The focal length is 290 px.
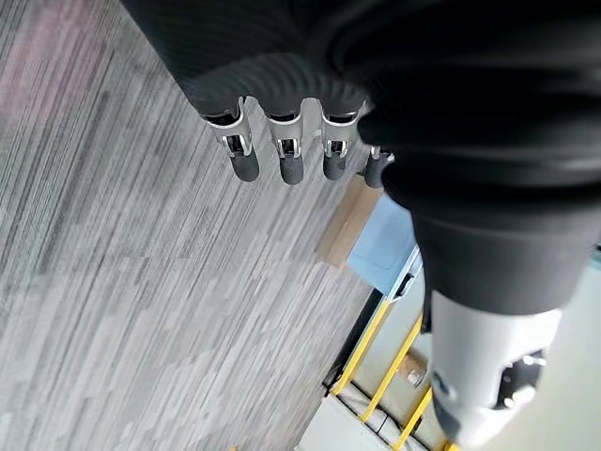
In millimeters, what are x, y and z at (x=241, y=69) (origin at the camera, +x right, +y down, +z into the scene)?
(-18, -48, 82)

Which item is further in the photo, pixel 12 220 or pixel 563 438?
pixel 563 438

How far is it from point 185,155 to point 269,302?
2.119 ft

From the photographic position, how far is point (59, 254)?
466mm

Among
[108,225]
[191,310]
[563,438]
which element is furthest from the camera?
[563,438]

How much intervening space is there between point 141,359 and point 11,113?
574 millimetres

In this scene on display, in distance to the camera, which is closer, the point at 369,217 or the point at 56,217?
the point at 56,217

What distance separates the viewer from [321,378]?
2.114 m

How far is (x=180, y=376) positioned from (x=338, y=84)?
967mm

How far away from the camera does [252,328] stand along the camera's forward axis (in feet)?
3.426

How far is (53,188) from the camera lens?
16.49 inches

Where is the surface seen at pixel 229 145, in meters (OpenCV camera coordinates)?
(-0.039, -0.049, 0.148)

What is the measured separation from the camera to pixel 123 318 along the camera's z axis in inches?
24.27

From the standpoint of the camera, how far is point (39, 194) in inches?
16.07

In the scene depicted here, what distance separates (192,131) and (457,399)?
58.0cm

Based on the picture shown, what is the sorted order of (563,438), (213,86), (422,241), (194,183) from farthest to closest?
(563,438), (194,183), (213,86), (422,241)

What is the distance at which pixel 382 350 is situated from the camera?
89.17 inches

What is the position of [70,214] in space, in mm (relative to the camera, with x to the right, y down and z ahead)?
(-363, -42, 452)

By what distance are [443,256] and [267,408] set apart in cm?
171.2

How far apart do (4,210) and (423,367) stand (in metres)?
2.198

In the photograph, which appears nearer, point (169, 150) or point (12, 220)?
point (12, 220)

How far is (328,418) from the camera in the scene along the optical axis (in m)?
2.315

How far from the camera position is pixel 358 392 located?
225.0 cm
